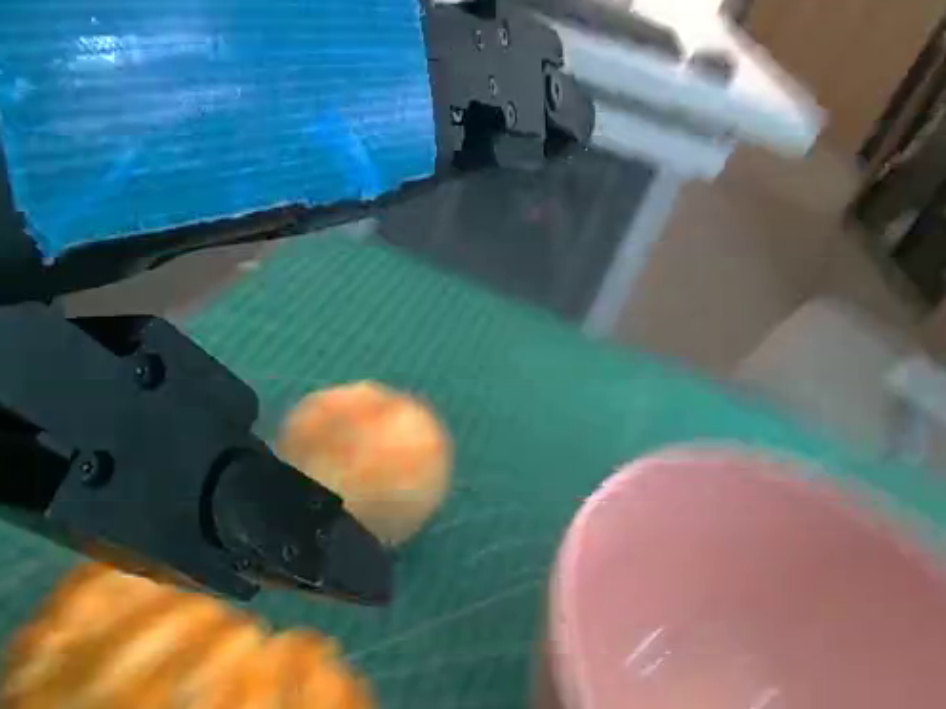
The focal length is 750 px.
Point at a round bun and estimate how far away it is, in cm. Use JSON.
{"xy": [370, 456], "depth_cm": 31.3}
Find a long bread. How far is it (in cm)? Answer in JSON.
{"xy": [182, 702], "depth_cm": 21.6}
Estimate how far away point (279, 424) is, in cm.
37.2
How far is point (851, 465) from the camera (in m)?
0.505
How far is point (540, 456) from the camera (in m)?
0.413
